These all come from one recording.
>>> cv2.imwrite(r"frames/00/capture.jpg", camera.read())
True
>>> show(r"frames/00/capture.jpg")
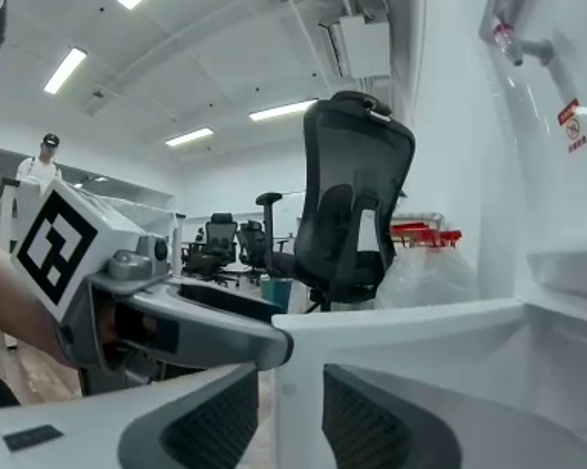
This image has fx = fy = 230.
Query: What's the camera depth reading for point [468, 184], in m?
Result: 1.00
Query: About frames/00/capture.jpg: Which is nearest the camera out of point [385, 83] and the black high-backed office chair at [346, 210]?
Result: black high-backed office chair at [346, 210]
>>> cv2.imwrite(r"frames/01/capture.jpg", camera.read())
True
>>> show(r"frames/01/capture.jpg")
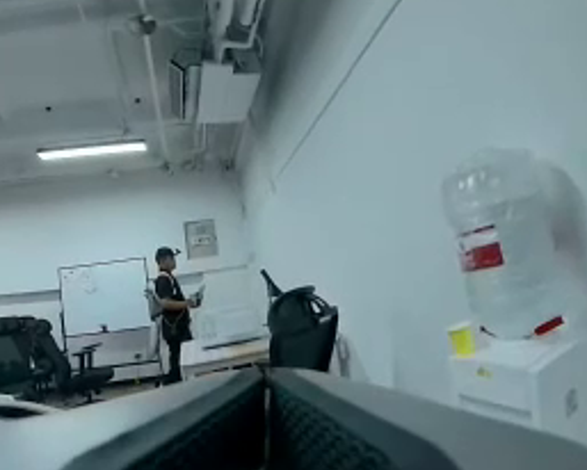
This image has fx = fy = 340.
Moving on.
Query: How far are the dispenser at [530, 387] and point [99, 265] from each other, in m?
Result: 4.60
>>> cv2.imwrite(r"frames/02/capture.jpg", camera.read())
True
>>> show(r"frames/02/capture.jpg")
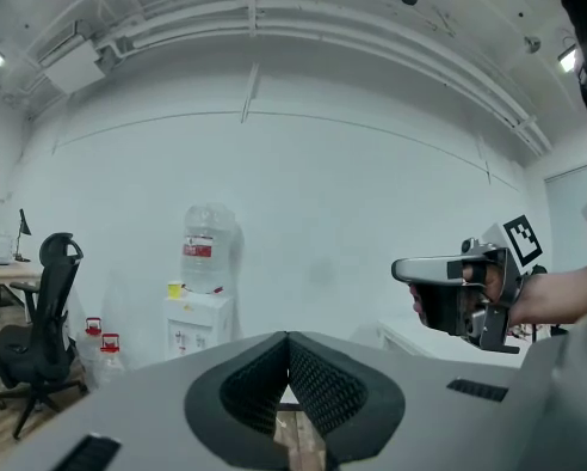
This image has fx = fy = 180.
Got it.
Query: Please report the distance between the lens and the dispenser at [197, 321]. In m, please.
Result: 0.73
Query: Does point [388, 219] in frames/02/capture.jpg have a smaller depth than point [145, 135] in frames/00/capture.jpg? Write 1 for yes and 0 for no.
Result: 1
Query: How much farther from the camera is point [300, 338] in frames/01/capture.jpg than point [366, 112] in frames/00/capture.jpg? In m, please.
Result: 0.50
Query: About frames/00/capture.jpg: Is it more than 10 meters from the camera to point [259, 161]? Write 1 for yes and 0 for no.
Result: 0
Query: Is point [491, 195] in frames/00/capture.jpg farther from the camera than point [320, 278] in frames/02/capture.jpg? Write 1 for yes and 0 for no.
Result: 0
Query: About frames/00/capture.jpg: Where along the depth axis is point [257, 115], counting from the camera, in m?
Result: 3.70
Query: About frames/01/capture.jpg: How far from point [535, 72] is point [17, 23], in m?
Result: 3.33
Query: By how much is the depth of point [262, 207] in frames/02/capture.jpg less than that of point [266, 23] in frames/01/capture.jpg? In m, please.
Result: 1.44
